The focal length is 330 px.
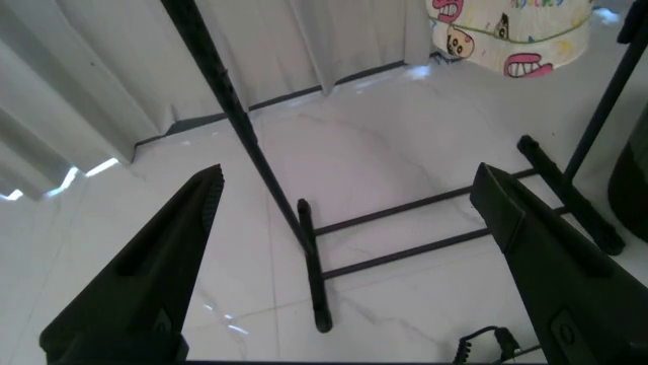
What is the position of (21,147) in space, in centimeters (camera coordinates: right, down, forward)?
(-113.9, -14.2, 123.7)

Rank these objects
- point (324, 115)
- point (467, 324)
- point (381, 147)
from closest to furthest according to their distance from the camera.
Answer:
1. point (467, 324)
2. point (381, 147)
3. point (324, 115)

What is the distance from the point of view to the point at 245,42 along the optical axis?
123.7 centimetres

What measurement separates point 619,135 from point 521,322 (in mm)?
679

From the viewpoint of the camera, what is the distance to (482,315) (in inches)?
29.74

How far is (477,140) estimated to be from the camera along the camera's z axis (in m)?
1.08

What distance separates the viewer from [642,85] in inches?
42.10

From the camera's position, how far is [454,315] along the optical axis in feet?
2.52

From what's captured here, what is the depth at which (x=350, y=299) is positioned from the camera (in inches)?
33.17

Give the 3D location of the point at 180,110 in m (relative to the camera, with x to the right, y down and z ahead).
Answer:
(-0.600, -0.318, 1.396)

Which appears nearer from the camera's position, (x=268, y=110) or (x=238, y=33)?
(x=238, y=33)

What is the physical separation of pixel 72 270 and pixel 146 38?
0.84 meters

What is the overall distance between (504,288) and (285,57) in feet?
3.57

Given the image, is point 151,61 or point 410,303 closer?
point 410,303

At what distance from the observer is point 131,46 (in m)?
1.18

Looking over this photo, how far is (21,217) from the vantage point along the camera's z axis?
129.3 centimetres

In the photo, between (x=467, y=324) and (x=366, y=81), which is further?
(x=366, y=81)

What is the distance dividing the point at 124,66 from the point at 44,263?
75.3 cm

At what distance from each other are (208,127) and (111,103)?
37.2 cm

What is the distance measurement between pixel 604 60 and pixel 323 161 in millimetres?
1091

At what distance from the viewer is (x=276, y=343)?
81.3 cm

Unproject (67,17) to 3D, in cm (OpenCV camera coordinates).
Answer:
(-83.3, -54.8, 106.6)

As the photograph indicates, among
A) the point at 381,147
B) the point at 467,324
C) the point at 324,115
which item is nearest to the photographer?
the point at 467,324
